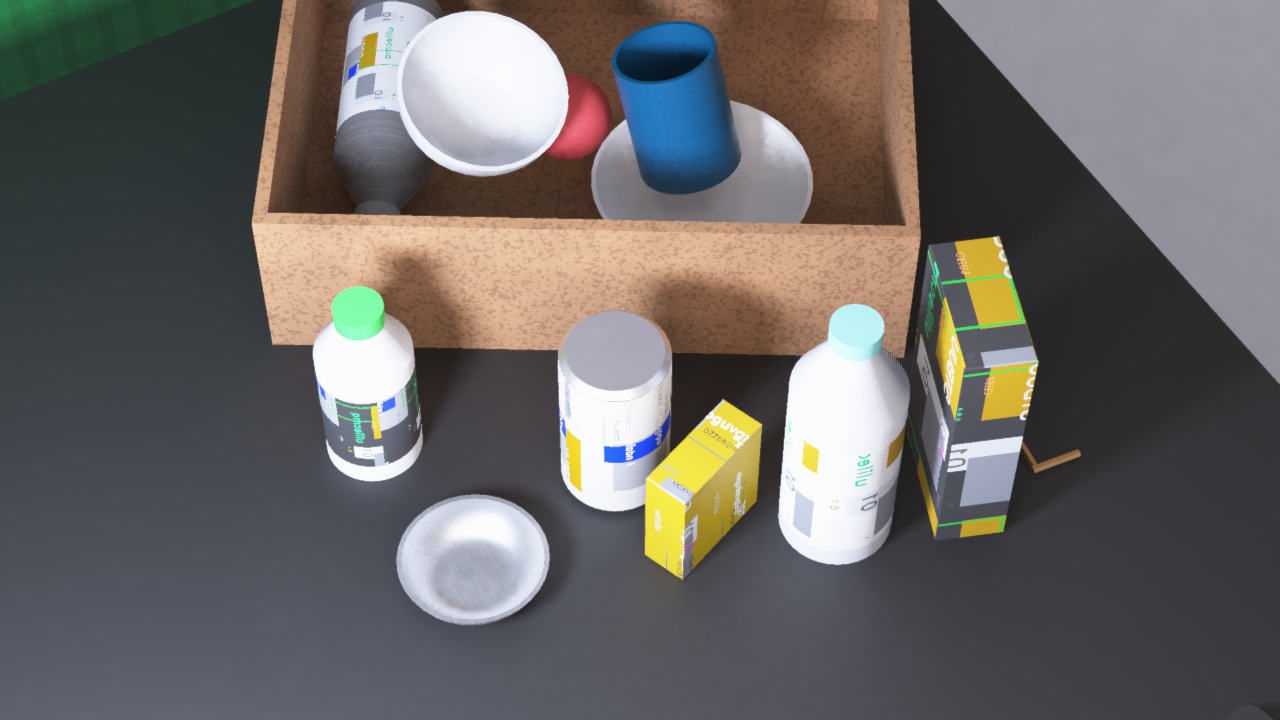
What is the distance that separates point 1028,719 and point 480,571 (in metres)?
0.33

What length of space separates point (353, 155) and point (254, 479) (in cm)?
22.7

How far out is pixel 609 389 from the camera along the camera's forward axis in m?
1.53

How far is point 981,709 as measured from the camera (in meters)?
1.55

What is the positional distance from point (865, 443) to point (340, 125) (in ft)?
1.47

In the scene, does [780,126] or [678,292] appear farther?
[780,126]

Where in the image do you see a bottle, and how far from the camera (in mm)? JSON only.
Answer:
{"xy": [373, 109], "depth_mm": 1734}

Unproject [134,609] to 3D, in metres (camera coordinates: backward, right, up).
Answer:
(-1.586, -0.298, -0.147)

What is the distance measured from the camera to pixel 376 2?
1.79m

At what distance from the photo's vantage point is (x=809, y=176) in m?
1.74

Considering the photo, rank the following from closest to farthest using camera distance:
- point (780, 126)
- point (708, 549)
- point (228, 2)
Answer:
point (708, 549)
point (780, 126)
point (228, 2)

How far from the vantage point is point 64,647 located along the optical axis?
5.153 ft

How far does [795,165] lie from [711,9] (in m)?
0.17

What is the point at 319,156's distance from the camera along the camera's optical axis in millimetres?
1795

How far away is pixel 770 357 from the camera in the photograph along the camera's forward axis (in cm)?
170.0

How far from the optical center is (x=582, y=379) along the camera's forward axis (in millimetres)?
1538

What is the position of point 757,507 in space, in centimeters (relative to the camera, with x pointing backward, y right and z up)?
(-163.2, 7.1, -9.0)

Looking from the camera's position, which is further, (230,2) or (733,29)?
(230,2)
